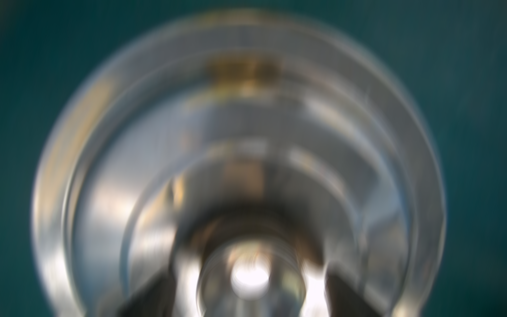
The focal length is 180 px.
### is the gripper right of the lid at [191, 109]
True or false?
true

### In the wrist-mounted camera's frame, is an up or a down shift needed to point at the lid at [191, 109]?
up

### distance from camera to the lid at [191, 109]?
4 in

